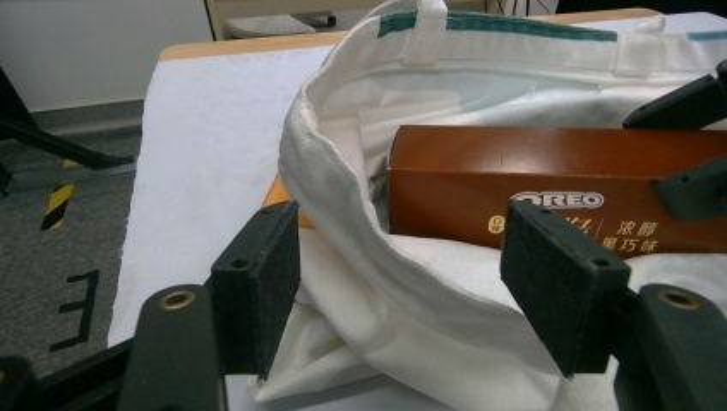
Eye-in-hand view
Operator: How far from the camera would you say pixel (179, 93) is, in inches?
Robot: 13.3 in
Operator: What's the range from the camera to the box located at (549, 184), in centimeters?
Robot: 18.1 cm
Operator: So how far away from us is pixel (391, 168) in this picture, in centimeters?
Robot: 18.7 cm
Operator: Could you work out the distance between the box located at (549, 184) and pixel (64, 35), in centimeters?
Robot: 145.3 cm
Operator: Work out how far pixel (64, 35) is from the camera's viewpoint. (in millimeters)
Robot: 1115 mm
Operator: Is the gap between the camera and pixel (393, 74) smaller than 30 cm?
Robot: yes
